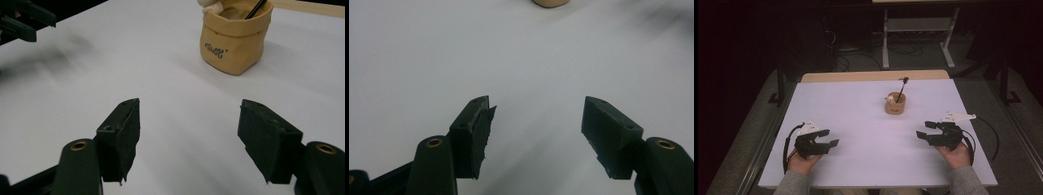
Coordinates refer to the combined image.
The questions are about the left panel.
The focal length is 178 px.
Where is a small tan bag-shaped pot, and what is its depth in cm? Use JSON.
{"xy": [235, 37], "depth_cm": 19.7}
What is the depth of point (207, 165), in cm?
16.2
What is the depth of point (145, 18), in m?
0.416
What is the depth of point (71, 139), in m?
0.214
